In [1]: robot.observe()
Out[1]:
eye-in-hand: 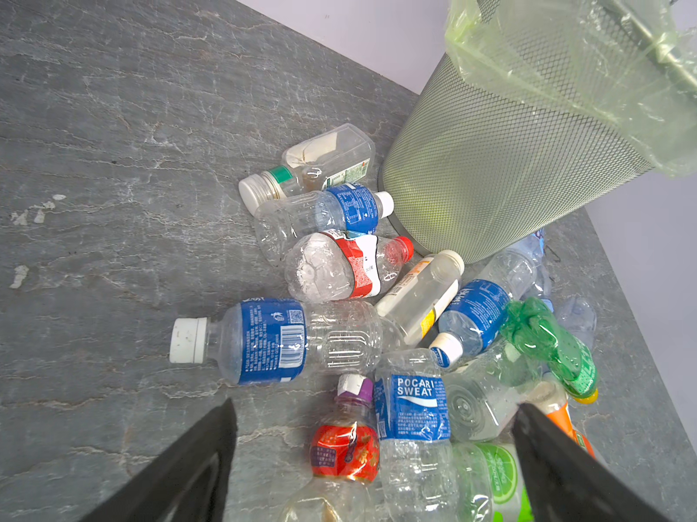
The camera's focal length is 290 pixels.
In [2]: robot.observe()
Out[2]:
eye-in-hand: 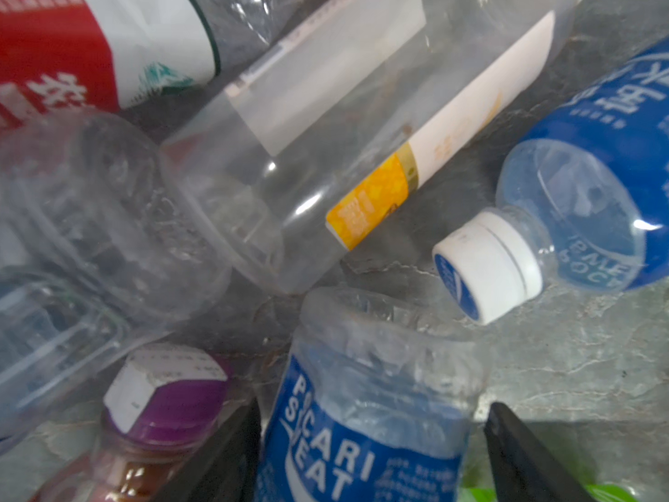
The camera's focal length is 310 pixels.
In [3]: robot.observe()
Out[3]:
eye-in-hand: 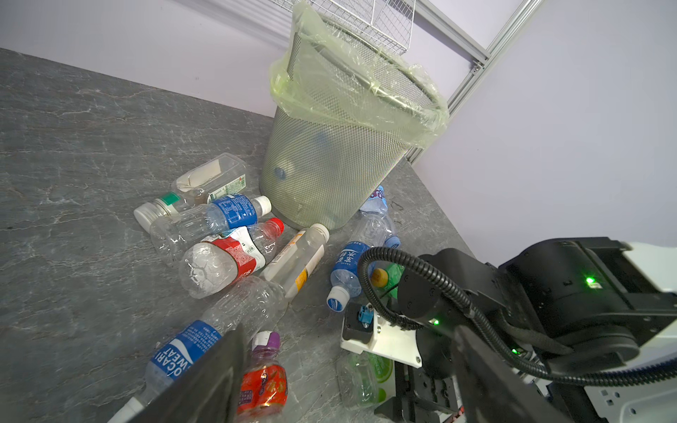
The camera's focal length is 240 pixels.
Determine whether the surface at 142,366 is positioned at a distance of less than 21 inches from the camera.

Yes.

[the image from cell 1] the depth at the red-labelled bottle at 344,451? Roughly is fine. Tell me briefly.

9 inches or so.

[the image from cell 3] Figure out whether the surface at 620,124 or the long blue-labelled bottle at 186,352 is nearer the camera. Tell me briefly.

That would be the long blue-labelled bottle at 186,352.

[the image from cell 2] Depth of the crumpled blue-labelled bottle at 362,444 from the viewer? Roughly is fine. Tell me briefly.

Looks like 3 inches.

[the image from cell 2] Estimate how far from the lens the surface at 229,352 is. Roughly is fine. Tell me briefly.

Maybe 5 inches.

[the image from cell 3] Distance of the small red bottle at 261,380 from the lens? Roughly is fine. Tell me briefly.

Around 10 inches.

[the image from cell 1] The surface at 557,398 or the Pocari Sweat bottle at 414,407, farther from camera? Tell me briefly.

The surface at 557,398, by depth.

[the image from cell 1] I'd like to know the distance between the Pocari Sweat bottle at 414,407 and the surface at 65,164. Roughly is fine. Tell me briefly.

Approximately 15 inches.

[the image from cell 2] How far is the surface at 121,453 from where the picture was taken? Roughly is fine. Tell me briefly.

About 4 inches from the camera.

